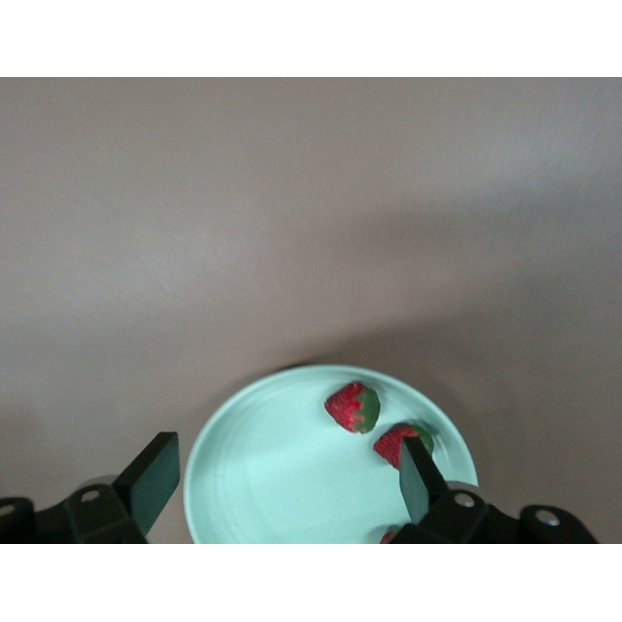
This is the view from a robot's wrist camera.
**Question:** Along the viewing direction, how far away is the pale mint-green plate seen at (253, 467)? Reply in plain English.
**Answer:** In camera coordinates, the pale mint-green plate seen at (253, 467) has a depth of 28.0 cm.

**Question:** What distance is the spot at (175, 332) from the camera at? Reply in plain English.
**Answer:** The spot at (175, 332) appears at a camera distance of 26.8 cm.

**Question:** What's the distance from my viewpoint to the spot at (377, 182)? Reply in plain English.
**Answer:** The camera depth at the spot at (377, 182) is 24.4 cm.

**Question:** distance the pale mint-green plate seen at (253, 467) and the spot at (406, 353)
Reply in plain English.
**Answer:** Measured point to point, the pale mint-green plate seen at (253, 467) and the spot at (406, 353) are 14.1 cm apart.

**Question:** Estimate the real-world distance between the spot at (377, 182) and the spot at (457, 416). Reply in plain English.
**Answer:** As the crow flies, the spot at (377, 182) to the spot at (457, 416) is 17.2 cm.

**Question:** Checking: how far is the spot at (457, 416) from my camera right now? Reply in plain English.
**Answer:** The depth of the spot at (457, 416) is 27.0 cm.

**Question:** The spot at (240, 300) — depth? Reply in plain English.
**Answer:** Measured from the camera, the spot at (240, 300) is 26.2 cm away.

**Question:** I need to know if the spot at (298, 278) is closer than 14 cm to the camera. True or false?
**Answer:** false

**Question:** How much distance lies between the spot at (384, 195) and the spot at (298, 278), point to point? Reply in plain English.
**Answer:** The spot at (384, 195) and the spot at (298, 278) sit about 7.9 cm from each other.

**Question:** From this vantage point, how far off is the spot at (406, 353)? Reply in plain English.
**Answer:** The distance from the camera to the spot at (406, 353) comes out to 26.4 cm.

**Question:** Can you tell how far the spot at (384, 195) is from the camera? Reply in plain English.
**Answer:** The spot at (384, 195) appears at a camera distance of 24.6 cm.

